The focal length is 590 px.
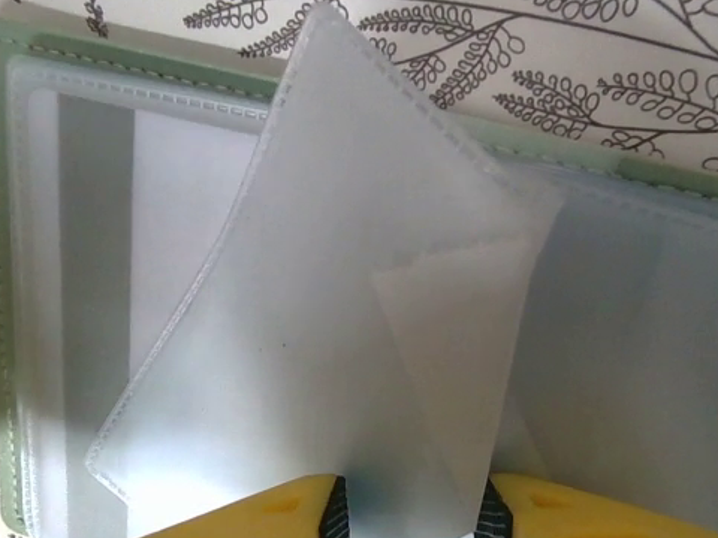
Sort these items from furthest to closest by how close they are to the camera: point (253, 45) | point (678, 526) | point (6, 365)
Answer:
point (6, 365) → point (253, 45) → point (678, 526)

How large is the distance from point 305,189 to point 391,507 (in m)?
0.05

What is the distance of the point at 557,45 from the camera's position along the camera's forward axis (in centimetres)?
7.3

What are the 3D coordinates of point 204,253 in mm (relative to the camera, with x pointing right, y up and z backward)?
(-23, 2, -91)

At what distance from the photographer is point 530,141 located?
0.08m

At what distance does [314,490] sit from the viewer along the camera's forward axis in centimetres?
8.3

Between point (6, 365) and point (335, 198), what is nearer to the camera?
point (335, 198)

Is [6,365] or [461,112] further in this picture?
[6,365]

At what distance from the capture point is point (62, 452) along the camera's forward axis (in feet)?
0.37

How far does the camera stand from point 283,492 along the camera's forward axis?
0.08m

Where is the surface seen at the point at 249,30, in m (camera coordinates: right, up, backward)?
(-0.016, 0.035, -0.088)

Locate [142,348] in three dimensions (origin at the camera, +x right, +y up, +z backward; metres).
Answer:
(-0.036, -0.013, -0.100)

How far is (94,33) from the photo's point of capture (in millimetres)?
98

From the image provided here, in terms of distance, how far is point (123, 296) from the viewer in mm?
99

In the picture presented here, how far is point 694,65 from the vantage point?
0.223 feet

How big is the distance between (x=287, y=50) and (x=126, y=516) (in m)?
0.09

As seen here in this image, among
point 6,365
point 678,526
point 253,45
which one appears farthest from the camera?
point 6,365

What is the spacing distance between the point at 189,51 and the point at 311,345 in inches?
1.93

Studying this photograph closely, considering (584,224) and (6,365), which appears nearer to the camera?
(584,224)

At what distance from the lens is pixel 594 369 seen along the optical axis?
0.08 meters

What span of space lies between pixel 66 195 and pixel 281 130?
41mm

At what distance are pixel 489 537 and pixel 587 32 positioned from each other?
0.07 m

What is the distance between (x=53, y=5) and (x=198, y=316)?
2.21 inches
